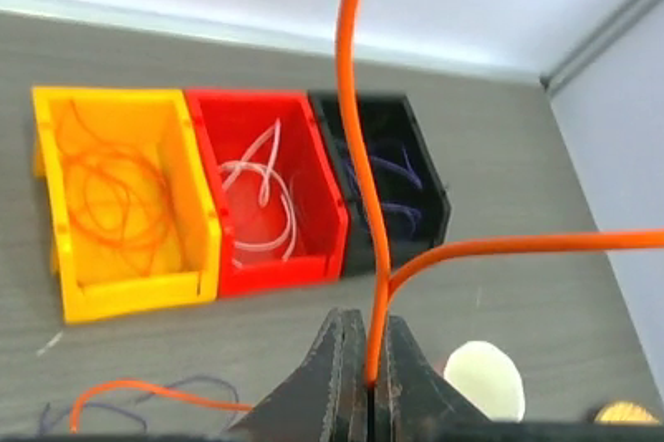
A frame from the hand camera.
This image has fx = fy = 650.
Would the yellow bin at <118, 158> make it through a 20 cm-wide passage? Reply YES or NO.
YES
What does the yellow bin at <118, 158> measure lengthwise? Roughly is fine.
Looks like 18 cm.
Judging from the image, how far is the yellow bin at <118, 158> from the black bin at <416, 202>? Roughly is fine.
roughly 29 cm
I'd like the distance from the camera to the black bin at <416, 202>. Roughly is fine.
Approximately 68 cm.
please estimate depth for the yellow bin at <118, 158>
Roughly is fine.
About 59 cm from the camera.
